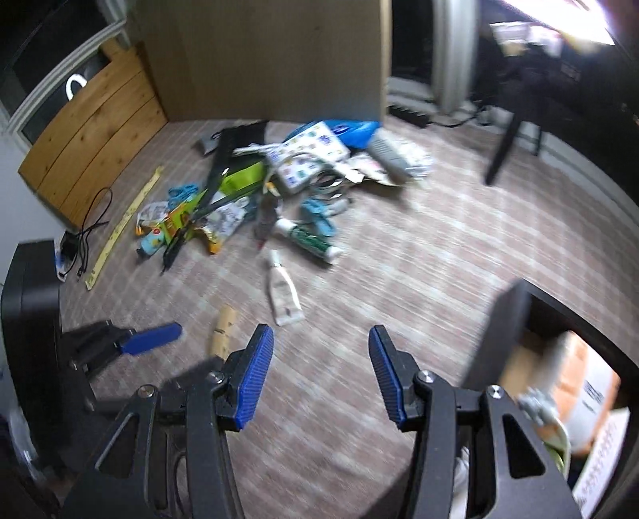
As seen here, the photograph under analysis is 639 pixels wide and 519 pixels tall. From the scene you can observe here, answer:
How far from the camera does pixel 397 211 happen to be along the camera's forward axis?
0.23 metres

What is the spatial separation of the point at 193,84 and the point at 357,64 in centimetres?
34.2

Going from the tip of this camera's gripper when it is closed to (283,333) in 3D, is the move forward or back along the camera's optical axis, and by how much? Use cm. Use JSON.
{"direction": "forward", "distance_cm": 7.3}

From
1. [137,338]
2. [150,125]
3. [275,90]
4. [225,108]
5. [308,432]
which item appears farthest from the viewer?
[150,125]

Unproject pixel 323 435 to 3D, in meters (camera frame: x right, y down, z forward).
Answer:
(0.001, 0.135, 0.161)

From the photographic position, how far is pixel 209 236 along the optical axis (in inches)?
9.69

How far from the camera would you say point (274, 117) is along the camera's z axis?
338 millimetres

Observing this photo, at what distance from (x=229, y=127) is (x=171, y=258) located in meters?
0.27

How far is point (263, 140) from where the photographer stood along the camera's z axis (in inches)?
12.29

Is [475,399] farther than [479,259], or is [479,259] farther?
[479,259]

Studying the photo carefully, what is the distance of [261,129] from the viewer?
324 mm

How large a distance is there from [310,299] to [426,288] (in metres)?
0.10

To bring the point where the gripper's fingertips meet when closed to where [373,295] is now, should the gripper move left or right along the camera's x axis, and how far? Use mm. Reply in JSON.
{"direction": "right", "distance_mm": 42}

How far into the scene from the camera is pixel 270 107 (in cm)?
32.6

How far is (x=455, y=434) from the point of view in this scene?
0.154 feet

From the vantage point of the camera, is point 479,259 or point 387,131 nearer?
point 479,259

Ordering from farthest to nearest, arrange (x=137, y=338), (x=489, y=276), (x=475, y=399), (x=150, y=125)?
1. (x=150, y=125)
2. (x=489, y=276)
3. (x=137, y=338)
4. (x=475, y=399)

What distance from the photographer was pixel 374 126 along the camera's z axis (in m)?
0.26

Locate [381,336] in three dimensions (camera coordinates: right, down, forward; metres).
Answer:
(0.026, 0.031, 0.102)

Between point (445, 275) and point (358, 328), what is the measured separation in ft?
0.30

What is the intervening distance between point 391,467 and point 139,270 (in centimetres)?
36.5

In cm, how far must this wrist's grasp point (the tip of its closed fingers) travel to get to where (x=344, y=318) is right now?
7.3

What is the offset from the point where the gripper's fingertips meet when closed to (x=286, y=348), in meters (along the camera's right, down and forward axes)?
(-0.032, 0.034, 0.067)

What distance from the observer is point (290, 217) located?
0.825ft

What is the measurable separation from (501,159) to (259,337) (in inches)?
11.55

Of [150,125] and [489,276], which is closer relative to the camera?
[489,276]

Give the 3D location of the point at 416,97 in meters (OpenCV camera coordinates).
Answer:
(0.153, -0.274, 0.310)
